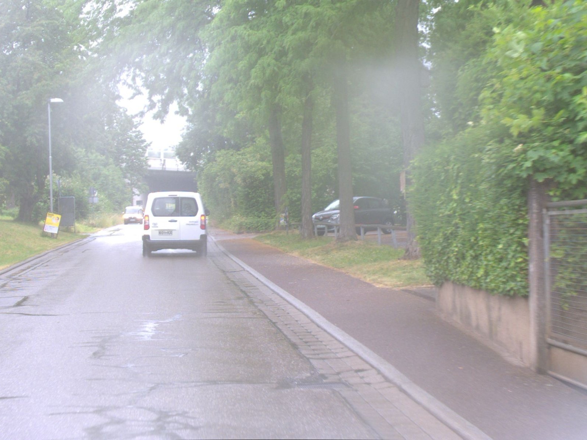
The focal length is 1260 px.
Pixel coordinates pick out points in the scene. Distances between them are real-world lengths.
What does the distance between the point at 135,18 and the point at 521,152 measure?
112 feet

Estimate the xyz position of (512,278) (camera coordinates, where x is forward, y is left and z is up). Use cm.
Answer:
(1095, -190, -50)

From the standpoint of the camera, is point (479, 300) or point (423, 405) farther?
point (479, 300)

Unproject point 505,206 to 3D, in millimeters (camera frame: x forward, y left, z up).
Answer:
(10925, -1840, 114)

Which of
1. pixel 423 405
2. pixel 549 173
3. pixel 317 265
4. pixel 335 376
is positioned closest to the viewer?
pixel 423 405

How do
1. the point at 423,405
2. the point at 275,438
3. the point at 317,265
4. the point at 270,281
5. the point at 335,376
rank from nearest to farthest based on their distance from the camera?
the point at 275,438 < the point at 423,405 < the point at 335,376 < the point at 270,281 < the point at 317,265

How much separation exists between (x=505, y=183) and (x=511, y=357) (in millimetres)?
1638

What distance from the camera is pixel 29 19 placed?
61.6 meters

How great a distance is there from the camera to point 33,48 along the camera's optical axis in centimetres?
6224

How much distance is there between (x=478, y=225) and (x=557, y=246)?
75.3 inches

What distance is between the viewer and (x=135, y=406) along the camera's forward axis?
9.36 meters

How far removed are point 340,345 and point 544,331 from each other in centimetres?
312

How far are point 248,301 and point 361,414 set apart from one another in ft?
31.8

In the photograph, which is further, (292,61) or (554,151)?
(292,61)

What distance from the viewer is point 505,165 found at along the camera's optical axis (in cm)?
1063

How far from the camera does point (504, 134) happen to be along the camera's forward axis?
10.8 m

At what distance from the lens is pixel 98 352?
12445 millimetres

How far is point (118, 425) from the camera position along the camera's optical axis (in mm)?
8623

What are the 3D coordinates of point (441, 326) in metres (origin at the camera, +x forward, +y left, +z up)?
(14.04, -1.65, -1.18)

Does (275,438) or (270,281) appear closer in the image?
(275,438)

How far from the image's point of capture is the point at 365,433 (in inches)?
333

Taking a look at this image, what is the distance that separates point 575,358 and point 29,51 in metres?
54.1

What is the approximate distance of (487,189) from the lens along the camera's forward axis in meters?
11.7
